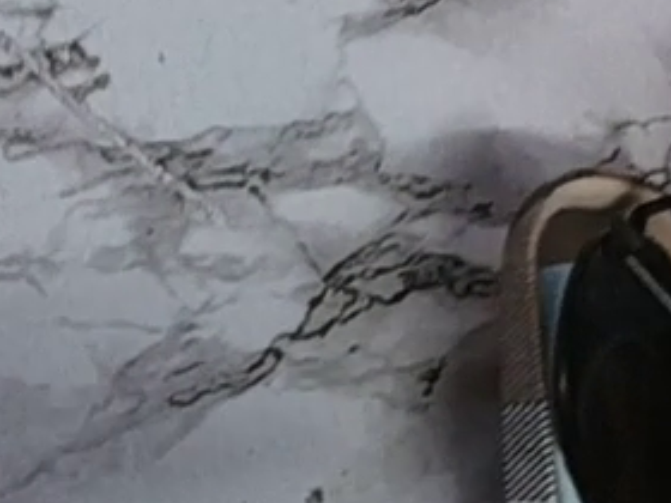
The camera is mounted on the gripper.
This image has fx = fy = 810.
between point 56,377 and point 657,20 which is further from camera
point 657,20

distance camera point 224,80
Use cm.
14.7 cm

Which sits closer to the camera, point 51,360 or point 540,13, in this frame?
point 51,360

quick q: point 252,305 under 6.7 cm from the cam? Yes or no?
no

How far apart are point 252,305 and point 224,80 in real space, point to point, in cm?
4.2 cm

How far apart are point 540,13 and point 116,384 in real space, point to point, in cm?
12.7 cm

